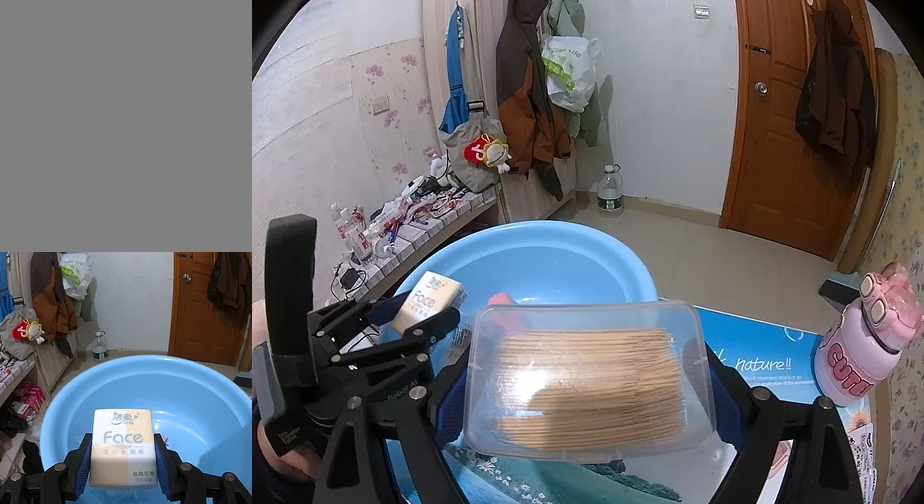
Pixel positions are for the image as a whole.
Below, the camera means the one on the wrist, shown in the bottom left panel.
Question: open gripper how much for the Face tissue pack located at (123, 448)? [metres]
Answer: 0.044 meters

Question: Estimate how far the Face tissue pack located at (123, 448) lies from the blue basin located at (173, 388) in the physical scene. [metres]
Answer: 0.173 meters

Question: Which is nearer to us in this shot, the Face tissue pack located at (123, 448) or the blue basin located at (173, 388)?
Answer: the Face tissue pack

